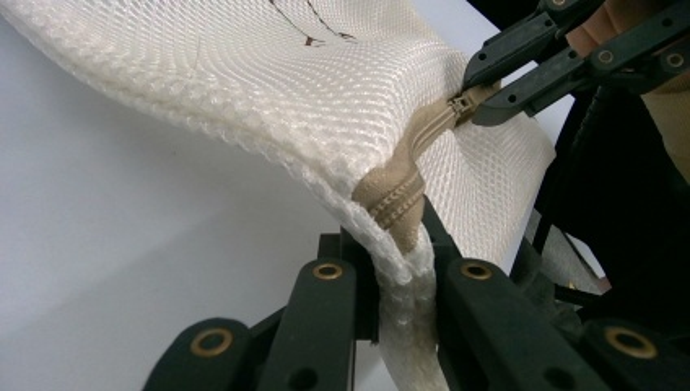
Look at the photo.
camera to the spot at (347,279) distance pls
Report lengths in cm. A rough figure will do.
7 centimeters
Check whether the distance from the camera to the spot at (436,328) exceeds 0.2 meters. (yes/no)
No
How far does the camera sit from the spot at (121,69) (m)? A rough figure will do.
0.09 meters
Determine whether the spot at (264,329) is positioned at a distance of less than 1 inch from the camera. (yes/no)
No
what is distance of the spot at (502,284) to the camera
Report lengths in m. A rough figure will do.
0.06 meters
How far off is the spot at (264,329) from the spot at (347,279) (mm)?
17 millimeters
